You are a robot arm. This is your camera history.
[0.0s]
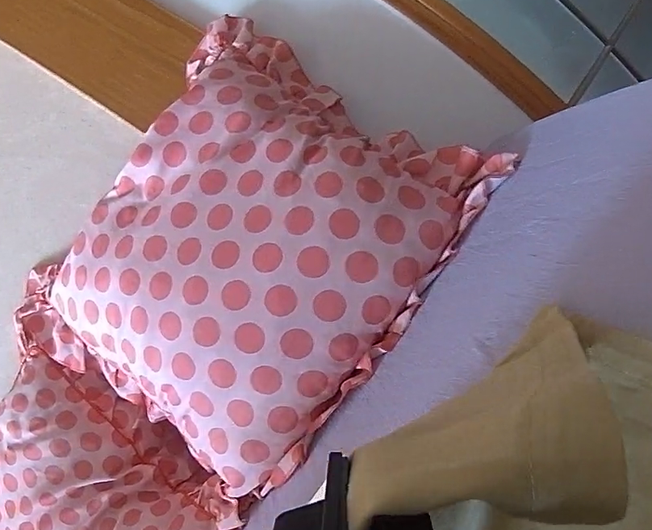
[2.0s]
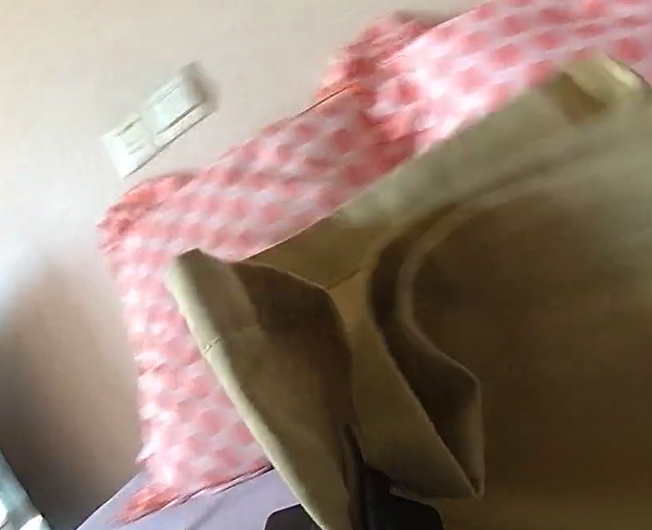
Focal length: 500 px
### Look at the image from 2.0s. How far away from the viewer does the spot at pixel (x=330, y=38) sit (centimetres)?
59.5

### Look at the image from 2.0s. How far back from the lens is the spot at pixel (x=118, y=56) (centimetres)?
69.4

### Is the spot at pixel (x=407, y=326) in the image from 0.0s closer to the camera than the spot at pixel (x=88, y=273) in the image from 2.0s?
Yes.

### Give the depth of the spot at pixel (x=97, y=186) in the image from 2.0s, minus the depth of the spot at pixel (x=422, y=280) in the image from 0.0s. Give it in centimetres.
31.6

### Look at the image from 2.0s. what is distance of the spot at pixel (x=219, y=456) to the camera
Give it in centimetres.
51.6

